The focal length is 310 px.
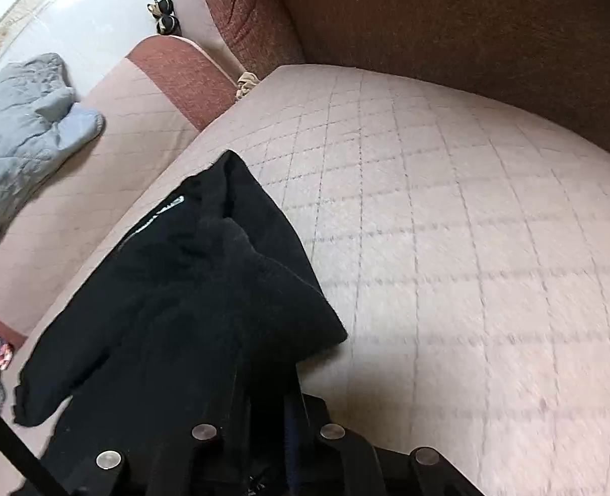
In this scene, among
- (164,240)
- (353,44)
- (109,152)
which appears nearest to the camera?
(164,240)

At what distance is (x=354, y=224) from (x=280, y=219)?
49 mm

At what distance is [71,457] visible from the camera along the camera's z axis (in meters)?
0.17

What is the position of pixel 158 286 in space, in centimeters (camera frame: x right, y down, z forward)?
(-11.3, 2.8, 22.2)

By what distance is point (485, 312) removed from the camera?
0.393ft

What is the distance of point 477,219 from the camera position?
0.492 ft

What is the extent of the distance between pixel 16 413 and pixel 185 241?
474 millimetres

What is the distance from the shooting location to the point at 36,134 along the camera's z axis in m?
0.34

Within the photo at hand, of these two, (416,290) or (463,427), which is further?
(416,290)

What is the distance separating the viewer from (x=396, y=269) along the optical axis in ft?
0.51

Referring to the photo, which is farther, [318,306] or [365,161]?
[365,161]

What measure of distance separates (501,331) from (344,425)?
80mm

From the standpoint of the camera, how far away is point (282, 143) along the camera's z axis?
0.29 metres

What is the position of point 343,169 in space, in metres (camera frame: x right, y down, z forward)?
(0.029, -0.058, 0.226)

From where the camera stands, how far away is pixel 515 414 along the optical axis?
0.285 ft

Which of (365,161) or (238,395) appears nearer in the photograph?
(238,395)

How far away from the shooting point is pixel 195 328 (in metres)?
0.18

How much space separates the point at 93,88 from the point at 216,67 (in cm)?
22.9

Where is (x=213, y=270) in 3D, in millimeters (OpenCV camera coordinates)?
(-59, 14, 198)

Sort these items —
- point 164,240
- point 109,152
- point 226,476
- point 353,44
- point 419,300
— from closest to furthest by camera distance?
point 226,476, point 419,300, point 164,240, point 353,44, point 109,152

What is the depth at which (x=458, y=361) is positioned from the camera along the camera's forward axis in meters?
0.11

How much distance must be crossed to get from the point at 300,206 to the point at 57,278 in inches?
21.43

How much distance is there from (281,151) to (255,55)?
0.888ft
